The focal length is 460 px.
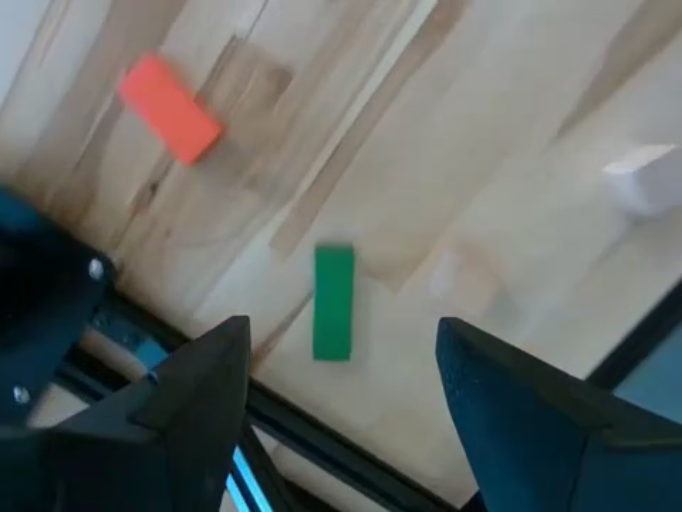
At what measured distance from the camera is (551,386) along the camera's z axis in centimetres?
7.5

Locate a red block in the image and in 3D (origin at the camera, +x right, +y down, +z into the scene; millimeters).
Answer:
(171, 108), at (-98, -85, 260)

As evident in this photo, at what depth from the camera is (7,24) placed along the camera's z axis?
25.9 centimetres

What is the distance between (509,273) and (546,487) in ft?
0.814

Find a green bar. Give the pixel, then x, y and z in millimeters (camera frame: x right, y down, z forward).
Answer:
(333,302), at (-6, 30, 298)

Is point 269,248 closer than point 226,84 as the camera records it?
No

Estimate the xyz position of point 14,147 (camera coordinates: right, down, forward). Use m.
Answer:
(-0.205, -0.068, 0.274)

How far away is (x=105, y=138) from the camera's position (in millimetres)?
276

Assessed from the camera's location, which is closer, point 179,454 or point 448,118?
point 179,454

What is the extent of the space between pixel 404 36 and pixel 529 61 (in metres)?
0.075

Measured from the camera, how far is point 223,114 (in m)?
0.276

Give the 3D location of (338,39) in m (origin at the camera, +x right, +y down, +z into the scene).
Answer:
(-0.002, -0.127, 0.270)

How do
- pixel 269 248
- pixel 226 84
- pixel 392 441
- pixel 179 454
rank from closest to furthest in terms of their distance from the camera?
pixel 179 454 → pixel 226 84 → pixel 269 248 → pixel 392 441

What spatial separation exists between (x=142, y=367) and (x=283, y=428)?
10.4 cm

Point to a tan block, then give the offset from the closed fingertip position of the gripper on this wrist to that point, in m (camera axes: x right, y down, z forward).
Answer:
[645,177], offset (0.167, -0.064, 0.157)

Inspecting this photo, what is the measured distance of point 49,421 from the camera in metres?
0.311

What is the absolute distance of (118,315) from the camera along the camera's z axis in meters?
0.283

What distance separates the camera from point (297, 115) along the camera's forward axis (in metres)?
0.278

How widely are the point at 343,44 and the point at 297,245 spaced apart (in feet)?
0.403

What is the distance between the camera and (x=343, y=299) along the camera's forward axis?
29.8cm
